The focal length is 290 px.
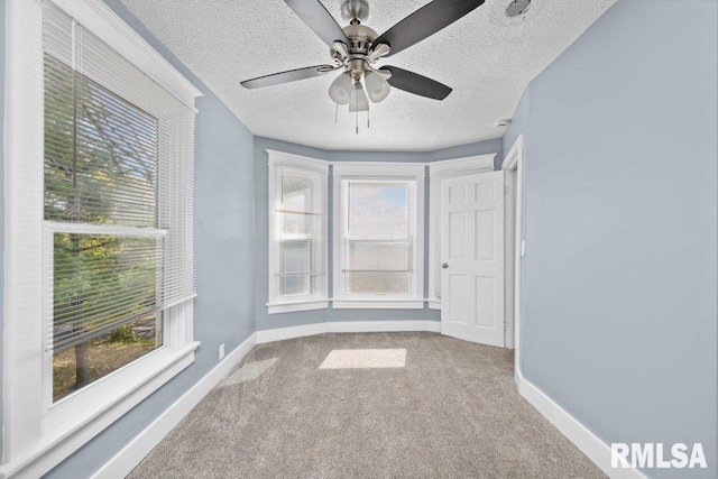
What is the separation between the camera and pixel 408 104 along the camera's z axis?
103 inches

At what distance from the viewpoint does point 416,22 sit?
3.88ft

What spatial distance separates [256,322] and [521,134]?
10.9 ft

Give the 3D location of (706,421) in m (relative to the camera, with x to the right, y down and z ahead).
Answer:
(1.33, 0.70, 1.12)

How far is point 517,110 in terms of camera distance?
105 inches

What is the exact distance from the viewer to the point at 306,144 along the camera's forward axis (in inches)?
144

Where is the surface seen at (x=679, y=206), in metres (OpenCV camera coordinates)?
(1.32, -0.13, 1.20)

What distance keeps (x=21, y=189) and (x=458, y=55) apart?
2.33 meters

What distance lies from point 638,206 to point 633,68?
0.67 metres

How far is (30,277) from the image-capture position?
43.4 inches

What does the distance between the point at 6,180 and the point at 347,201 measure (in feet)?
10.2

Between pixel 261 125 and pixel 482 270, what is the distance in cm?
296

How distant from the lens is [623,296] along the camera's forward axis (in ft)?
4.81

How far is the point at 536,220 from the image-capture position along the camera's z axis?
2.17m

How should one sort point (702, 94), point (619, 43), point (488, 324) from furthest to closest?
1. point (488, 324)
2. point (619, 43)
3. point (702, 94)

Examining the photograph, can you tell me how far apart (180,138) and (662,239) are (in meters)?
2.71

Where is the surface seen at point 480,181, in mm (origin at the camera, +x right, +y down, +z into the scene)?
(1431, -686, 3434)

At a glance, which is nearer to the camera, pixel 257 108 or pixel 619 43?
pixel 619 43

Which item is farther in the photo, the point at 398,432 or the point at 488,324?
the point at 488,324

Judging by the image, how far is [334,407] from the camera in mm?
2121

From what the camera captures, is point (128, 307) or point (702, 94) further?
point (128, 307)

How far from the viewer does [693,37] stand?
1153 millimetres

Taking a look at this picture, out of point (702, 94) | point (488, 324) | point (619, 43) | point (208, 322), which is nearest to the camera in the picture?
point (702, 94)
